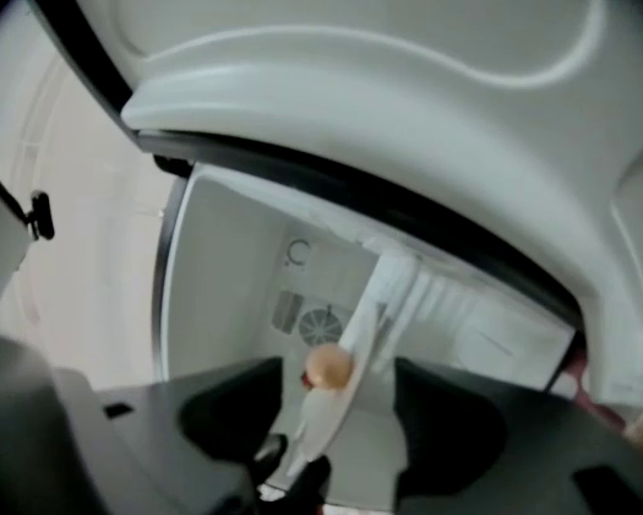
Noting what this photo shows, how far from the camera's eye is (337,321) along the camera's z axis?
1.061 feet

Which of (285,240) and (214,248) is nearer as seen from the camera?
(214,248)

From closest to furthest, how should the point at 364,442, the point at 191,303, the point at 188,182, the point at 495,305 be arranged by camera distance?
the point at 188,182 → the point at 191,303 → the point at 495,305 → the point at 364,442

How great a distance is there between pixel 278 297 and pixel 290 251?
0.304 ft

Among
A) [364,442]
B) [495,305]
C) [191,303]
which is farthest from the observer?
[364,442]

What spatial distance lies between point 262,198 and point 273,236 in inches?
5.98

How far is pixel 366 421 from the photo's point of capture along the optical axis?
306mm

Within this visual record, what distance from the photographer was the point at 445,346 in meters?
0.292

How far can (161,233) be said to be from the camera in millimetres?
146

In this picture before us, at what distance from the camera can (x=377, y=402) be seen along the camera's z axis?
32.8 cm

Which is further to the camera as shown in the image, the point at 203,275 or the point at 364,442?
the point at 364,442

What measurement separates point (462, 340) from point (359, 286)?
21.7cm

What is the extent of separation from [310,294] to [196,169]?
10.39 inches

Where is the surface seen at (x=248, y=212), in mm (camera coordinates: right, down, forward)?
(-88, -54, 214)

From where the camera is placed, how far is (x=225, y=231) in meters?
0.194

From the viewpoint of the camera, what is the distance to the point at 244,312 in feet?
0.987

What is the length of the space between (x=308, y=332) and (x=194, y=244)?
254 mm

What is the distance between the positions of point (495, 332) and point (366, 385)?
0.269 meters

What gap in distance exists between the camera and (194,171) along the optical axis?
136mm

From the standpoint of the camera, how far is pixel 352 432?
0.273m

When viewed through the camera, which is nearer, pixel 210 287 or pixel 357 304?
pixel 210 287

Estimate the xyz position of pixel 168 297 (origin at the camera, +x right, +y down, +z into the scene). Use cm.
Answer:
(-15.0, 3.6, 14.9)

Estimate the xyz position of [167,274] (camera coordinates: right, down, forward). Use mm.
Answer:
(-146, 13, 147)
